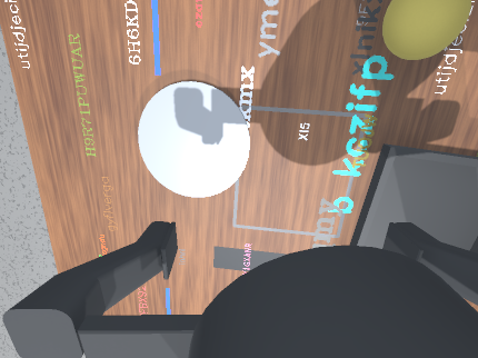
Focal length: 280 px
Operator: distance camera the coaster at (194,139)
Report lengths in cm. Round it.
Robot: 21
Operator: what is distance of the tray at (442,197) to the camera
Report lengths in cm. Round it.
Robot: 21
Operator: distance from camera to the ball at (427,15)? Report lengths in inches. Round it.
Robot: 6
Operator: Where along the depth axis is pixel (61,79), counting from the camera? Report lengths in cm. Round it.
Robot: 22
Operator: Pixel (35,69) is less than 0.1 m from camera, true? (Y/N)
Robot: N
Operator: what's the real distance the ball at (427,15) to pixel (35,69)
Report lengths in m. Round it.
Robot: 0.25
